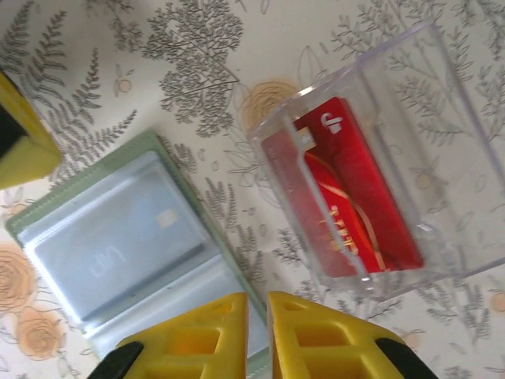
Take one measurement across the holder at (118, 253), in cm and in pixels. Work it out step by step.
True size ≈ 9.9 cm
Edges: (83, 332), (223, 238)
Size in the image = √((223 − 83)² + (332 − 238)²) = 169 px
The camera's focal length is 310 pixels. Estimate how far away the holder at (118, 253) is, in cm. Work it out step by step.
Distance = focal length × true size ÷ size in the image = 310 × 9.9 ÷ 169 = 18.2 cm
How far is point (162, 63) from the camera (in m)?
0.182
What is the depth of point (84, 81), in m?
0.183
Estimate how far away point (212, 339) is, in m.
0.071
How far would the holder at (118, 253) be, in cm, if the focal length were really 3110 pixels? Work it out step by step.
Distance = focal length × true size ÷ size in the image = 3110 × 9.9 ÷ 169 = 182.2 cm
